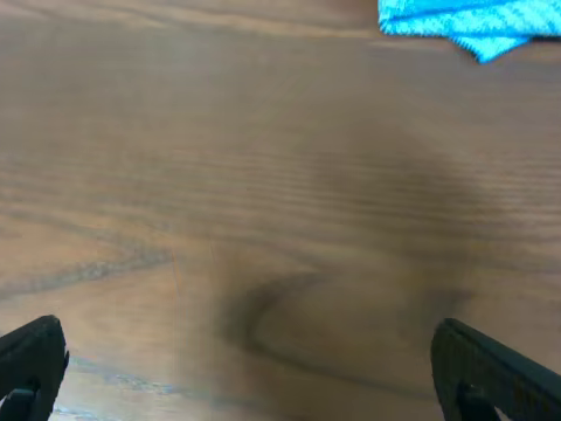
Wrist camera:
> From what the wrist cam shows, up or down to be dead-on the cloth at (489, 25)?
up
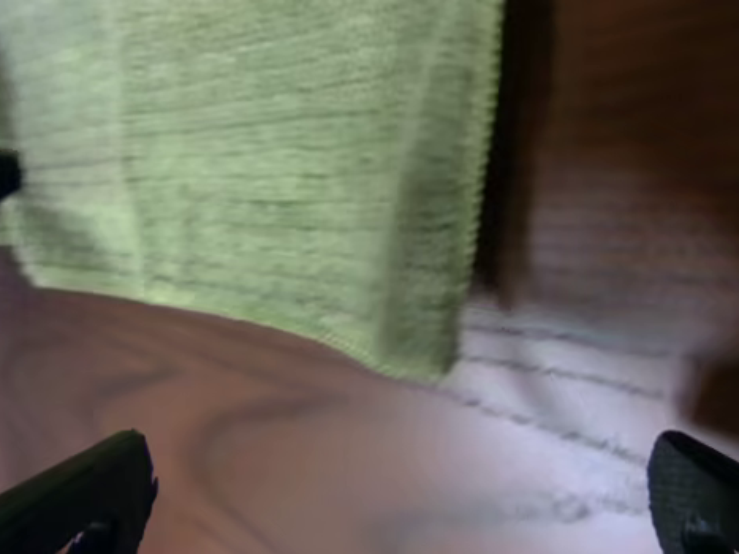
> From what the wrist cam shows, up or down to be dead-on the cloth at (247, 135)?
up
